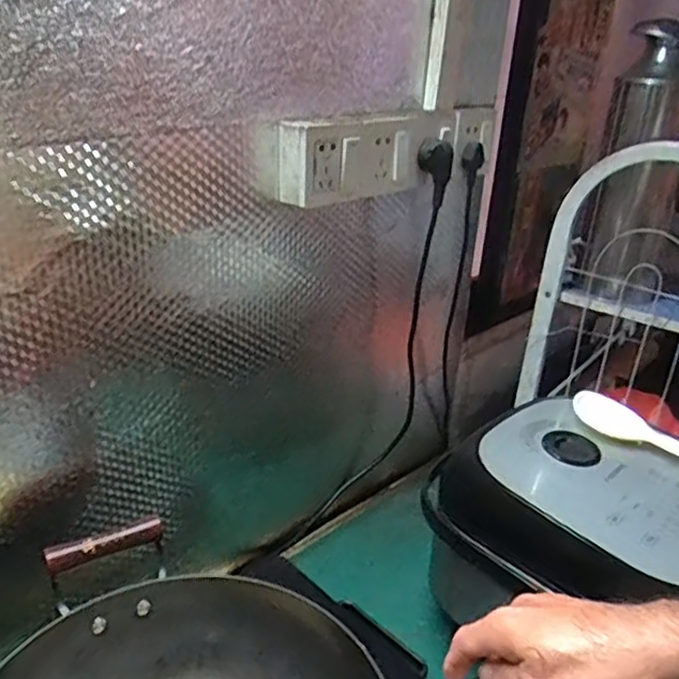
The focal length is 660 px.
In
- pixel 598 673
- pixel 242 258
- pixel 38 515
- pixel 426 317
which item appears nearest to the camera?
pixel 598 673

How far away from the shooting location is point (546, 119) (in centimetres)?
116.7

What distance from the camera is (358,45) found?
777 millimetres

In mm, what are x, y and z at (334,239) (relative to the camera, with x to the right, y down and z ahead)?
(-6, -130, 859)

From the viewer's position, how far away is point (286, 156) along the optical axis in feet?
2.372

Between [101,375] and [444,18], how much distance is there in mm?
613

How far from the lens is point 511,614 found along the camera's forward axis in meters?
0.421

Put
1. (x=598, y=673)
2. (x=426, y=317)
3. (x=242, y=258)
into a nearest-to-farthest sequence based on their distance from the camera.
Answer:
(x=598, y=673), (x=242, y=258), (x=426, y=317)

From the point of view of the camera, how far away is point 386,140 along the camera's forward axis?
79.3 centimetres

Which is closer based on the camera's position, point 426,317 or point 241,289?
point 241,289

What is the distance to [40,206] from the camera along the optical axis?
563 millimetres

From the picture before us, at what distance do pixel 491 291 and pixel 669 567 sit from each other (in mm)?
746

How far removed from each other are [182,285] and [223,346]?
103 millimetres

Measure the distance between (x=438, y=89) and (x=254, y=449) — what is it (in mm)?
536

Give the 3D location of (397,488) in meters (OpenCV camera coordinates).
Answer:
(0.100, 0.256, 1.136)

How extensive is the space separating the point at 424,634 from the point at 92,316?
1.822 ft

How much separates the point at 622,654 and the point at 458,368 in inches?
33.69

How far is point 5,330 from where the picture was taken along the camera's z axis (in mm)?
578

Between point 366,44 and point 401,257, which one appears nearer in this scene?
point 366,44

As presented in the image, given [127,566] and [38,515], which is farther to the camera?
[127,566]

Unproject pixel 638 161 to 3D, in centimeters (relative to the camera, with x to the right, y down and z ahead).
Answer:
(45.3, -27.0, 100.4)

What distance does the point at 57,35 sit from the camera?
1.736 ft

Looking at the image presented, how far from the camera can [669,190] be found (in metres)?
1.036
